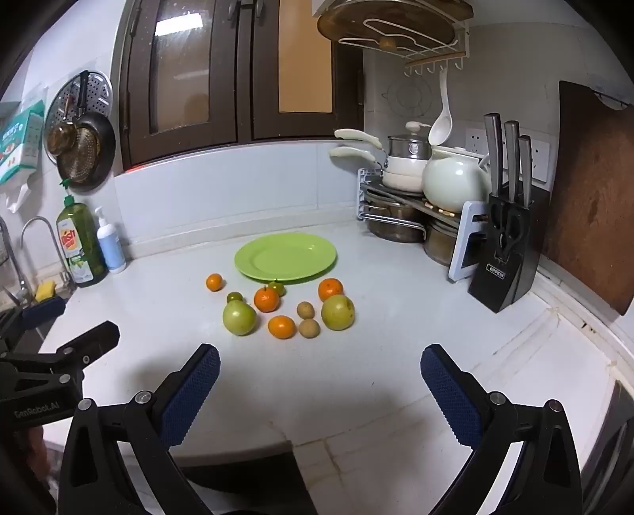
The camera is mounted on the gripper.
### I need to know: is the spot at pixel column 288, row 227 over 32cm from the camera? Return a boolean.
true

### The spot at pixel column 282, row 103 — depth (centimeters)?
59.0cm

### Which is closer: the spot at pixel column 303, row 371, the spot at pixel column 230, row 445?
the spot at pixel column 230, row 445

### Which sits closer to the camera, the spot at pixel column 307, row 481 or the spot at pixel column 154, row 99, in this frame?
the spot at pixel column 307, row 481

### How far from the camera would you say the spot at pixel column 381, row 470 is (centimeters)?
17.1cm

